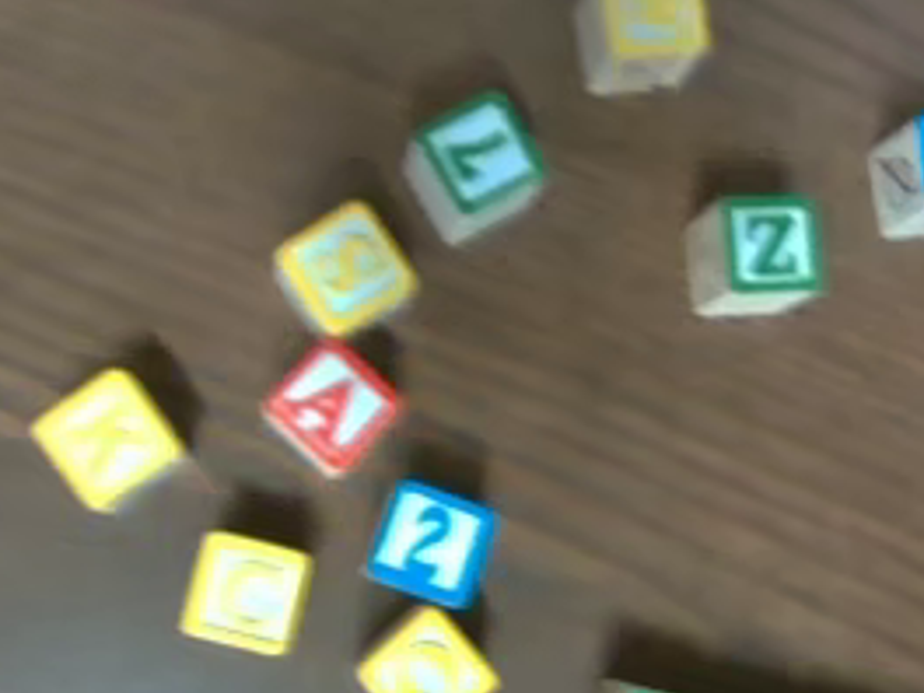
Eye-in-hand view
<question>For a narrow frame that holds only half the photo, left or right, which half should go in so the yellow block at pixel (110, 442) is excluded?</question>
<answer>Right.</answer>
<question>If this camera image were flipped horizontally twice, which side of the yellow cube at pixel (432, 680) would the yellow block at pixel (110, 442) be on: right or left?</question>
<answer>Left.</answer>
